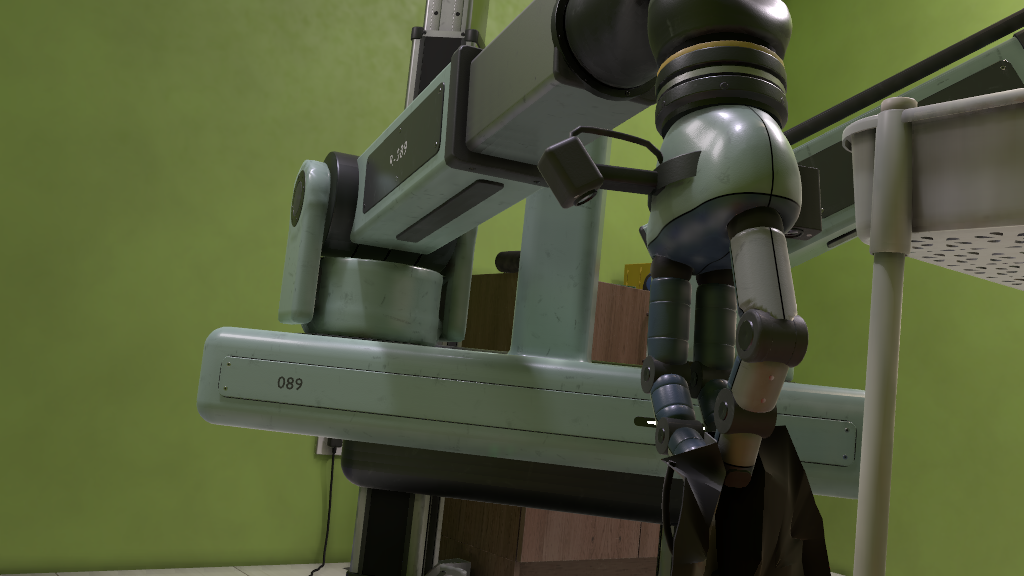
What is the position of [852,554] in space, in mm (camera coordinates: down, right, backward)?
(868, 1109, -3038)

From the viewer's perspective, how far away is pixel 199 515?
2225 mm

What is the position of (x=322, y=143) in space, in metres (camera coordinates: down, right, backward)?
(-0.377, -0.494, -2.434)

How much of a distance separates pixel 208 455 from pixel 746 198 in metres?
2.087

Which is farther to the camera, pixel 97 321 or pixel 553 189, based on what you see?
pixel 97 321

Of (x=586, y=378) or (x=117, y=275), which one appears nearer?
(x=586, y=378)

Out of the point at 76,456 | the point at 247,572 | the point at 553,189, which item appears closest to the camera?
the point at 553,189

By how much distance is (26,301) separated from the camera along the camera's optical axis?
2.013 metres

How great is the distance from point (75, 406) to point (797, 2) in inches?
112.70

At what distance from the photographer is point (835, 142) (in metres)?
0.821

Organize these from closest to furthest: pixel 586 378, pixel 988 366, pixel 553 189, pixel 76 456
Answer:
pixel 553 189
pixel 586 378
pixel 76 456
pixel 988 366

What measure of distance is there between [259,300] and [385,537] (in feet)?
4.496

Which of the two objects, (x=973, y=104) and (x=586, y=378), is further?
(x=586, y=378)

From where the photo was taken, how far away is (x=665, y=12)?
0.429 m

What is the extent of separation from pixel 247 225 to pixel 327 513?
76.9cm

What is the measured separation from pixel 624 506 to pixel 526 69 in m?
0.576

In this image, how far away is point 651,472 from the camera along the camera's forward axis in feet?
2.562

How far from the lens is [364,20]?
2.514 metres

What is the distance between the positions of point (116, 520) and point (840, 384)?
7.464ft

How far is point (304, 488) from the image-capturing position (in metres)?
2.385

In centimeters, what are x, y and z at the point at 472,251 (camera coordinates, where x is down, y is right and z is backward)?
(-3.6, -3.9, -93.0)

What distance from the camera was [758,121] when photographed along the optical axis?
0.388 metres

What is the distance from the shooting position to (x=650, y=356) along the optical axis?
0.425 m
